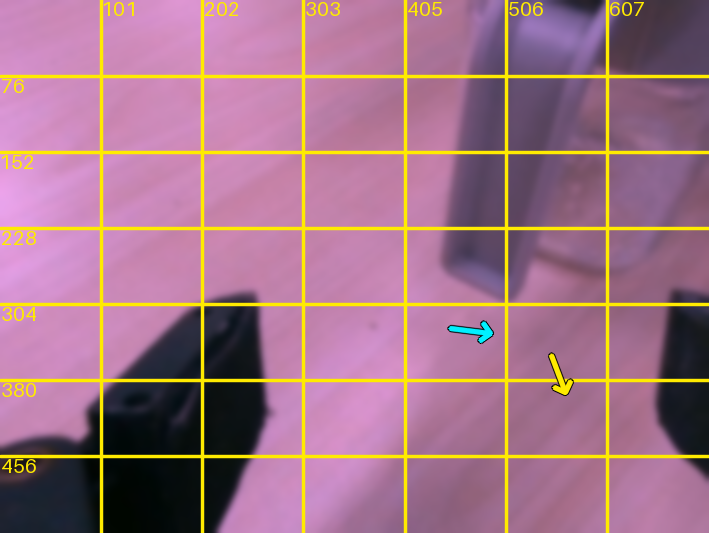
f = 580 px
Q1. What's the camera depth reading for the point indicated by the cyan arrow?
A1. It's about 16.3 centimetres away.

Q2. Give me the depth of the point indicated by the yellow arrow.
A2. That's 15.0 centimetres.

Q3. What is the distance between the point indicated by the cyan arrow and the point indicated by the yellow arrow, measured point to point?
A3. 2.6 centimetres

